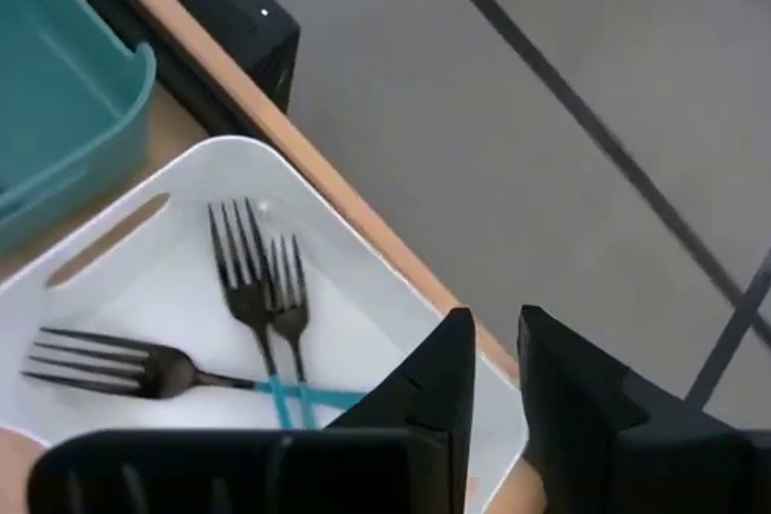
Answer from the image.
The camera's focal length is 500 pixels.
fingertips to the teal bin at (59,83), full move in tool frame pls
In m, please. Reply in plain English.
The displacement from the fingertips to the teal bin in the end-effector frame is 0.217 m left, 0.041 m up and 0.174 m forward.
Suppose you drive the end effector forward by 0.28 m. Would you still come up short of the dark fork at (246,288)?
No.
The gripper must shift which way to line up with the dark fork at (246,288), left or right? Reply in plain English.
With respect to the fingers, the dark fork at (246,288) is located on the left.
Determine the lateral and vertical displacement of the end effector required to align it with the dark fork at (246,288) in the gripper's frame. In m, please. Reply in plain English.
The alignment correction needed for the dark fork at (246,288) in the gripper's frame is 0.121 m left and 0.062 m down.
